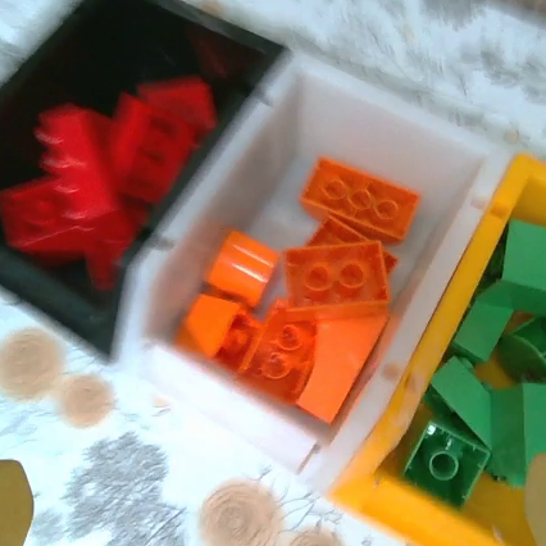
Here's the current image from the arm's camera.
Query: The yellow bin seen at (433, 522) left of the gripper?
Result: No.
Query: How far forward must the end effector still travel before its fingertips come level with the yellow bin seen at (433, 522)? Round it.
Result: 8 centimeters.
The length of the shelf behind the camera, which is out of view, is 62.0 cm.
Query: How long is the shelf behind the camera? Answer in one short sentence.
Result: The shelf is 62.0 cm long.
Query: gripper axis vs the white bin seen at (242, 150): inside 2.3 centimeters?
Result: No.
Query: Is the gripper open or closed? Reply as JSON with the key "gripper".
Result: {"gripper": "open"}
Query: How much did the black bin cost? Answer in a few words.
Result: Can't tell from the photo.
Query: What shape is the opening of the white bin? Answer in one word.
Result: Rectangular
